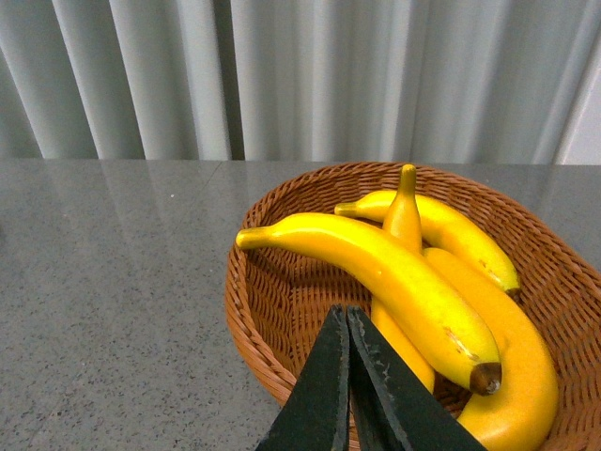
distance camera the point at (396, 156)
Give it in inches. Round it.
Around 25 in
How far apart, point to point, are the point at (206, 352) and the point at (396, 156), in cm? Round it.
Around 48 cm
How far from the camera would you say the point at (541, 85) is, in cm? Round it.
Around 57 cm
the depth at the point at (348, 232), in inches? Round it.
Around 11 in
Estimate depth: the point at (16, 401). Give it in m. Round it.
Around 0.25 m
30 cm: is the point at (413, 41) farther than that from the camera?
Yes
